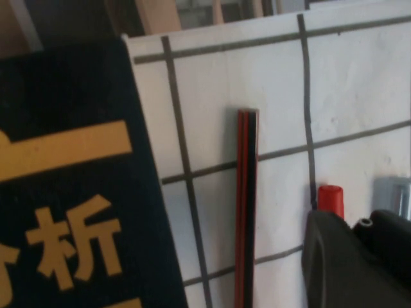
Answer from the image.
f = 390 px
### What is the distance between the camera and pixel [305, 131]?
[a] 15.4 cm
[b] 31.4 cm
[a] 15.4 cm

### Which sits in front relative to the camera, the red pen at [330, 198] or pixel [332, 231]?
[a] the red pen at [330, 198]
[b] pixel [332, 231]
[b] pixel [332, 231]

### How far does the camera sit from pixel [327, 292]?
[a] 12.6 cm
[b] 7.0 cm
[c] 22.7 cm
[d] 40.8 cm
[b] 7.0 cm

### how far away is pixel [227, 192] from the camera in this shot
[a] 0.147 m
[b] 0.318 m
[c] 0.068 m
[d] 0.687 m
[a] 0.147 m

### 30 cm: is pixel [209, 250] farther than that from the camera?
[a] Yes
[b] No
[b] No

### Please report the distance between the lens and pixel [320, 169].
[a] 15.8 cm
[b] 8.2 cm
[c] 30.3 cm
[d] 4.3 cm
[a] 15.8 cm

